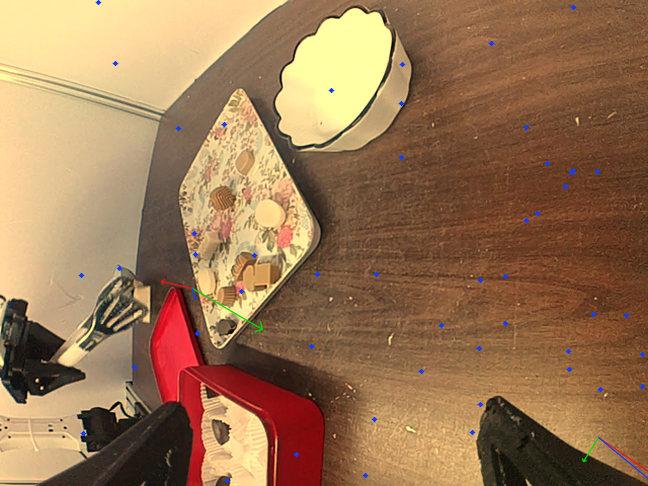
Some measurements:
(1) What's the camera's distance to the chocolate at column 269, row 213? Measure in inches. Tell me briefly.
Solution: Roughly 13.3 inches from the viewpoint.
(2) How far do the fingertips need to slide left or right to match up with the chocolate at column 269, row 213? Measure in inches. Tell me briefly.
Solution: 2.5 inches left to line up with the chocolate at column 269, row 213.
